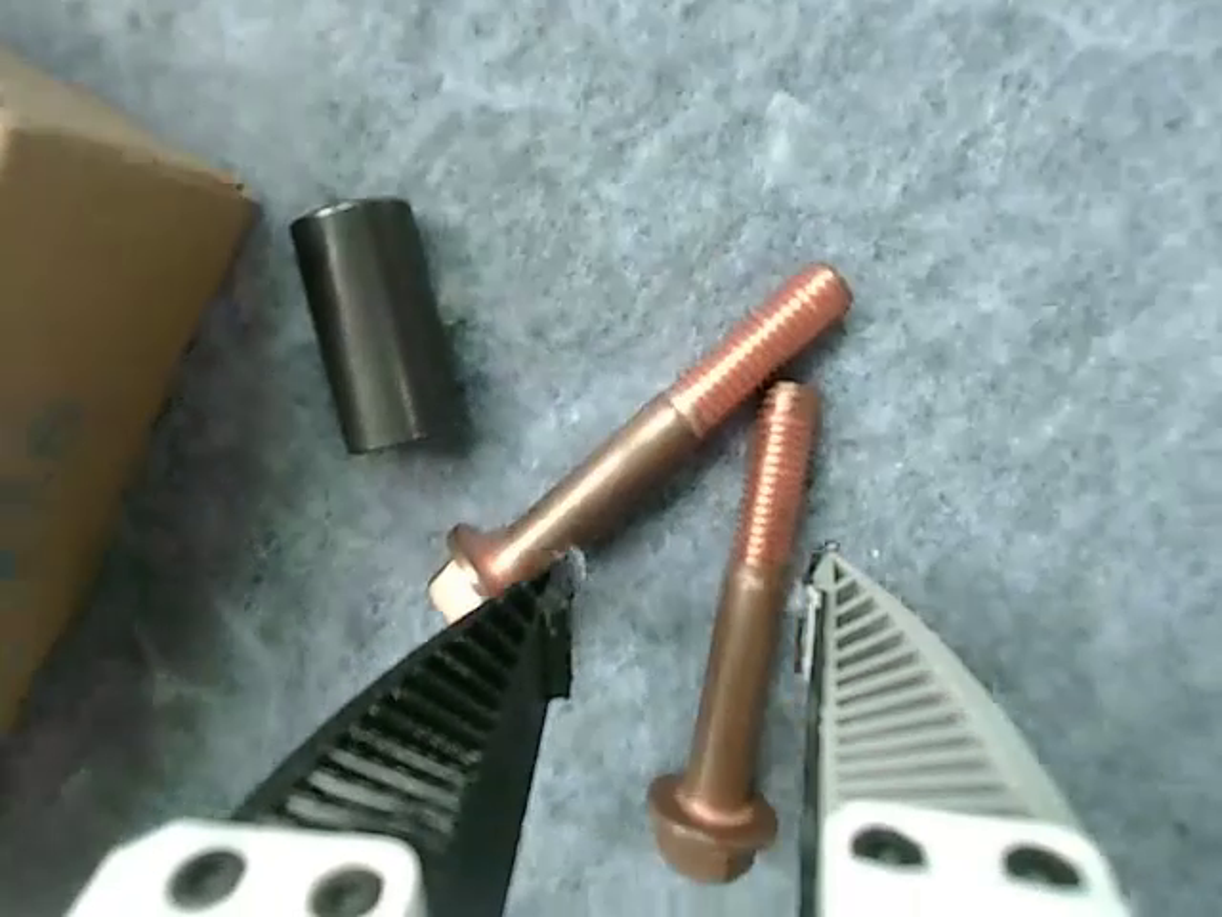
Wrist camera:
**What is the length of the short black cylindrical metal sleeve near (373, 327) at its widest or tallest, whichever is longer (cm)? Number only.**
3.5

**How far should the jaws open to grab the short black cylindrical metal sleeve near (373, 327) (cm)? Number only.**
1.8

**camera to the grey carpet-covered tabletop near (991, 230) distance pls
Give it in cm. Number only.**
12.6

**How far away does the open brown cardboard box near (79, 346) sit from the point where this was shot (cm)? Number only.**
11.2

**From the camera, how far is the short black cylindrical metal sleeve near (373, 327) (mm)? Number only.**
122

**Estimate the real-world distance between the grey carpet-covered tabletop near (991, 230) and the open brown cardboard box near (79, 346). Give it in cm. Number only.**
12.7

